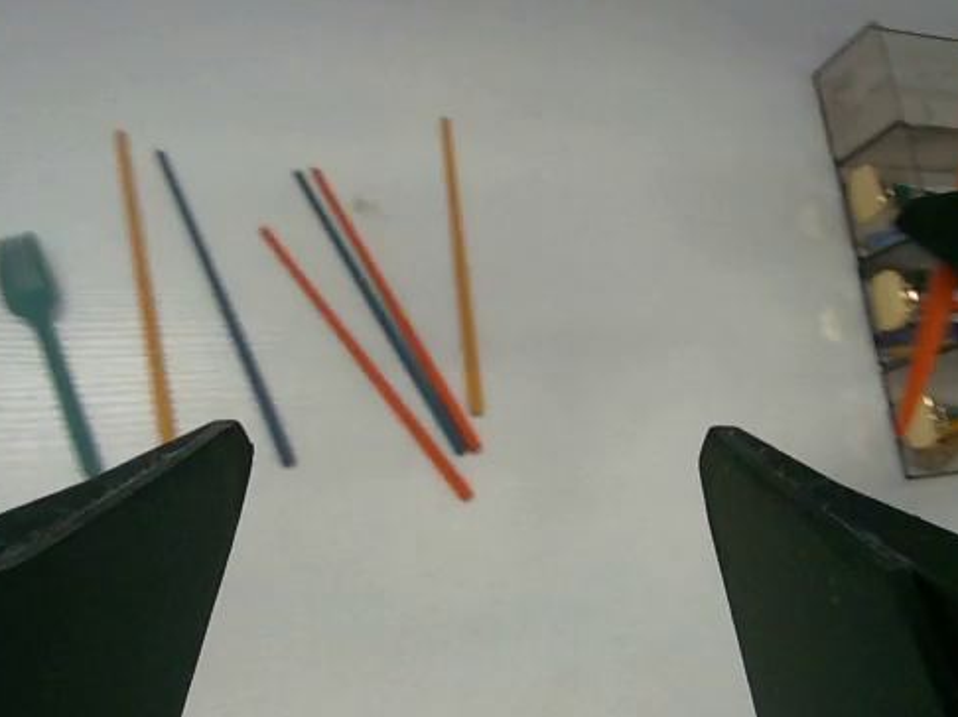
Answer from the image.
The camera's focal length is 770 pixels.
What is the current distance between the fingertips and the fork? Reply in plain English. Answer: Measured at the fingertips, my distance to the fork is 0.327 meters.
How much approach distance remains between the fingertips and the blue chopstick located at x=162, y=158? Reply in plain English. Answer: Along where the gripper points, the separation between its tips and the blue chopstick located at x=162, y=158 is 0.264 meters.
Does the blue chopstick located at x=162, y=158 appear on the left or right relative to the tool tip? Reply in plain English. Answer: To line up with the blue chopstick located at x=162, y=158, the gripper must shift left.
